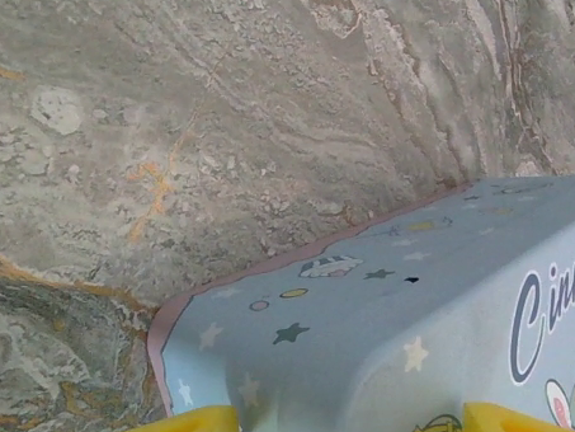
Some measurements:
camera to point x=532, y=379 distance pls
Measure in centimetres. Roughly 10 centimetres from the viewpoint.
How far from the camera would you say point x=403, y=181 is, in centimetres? The camera is 19 centimetres from point x=403, y=181.
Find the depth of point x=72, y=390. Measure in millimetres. Roughly 119 millimetres.
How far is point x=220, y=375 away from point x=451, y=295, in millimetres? It comes to 47 millimetres.
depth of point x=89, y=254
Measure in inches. It's 5 inches away.
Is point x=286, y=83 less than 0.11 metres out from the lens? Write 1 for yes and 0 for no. 0
